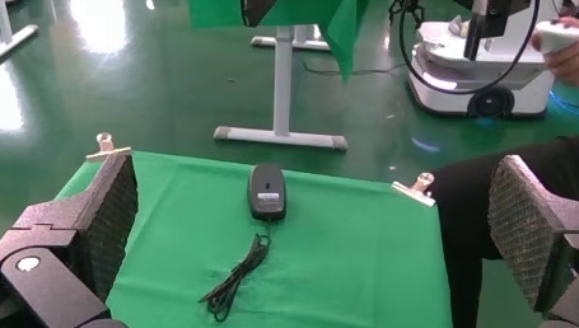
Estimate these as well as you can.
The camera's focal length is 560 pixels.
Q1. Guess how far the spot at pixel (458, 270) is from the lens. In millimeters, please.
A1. I'd estimate 853 millimeters.

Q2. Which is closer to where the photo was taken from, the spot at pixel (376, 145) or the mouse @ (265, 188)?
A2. That would be the mouse @ (265, 188).

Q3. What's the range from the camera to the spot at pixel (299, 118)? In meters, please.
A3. I'd say 2.344 meters.

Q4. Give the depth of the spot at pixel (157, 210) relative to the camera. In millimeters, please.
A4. The camera is 827 millimeters from the spot at pixel (157, 210).

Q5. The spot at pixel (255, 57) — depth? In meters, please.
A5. About 2.814 meters from the camera.

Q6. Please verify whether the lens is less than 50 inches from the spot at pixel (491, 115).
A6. No

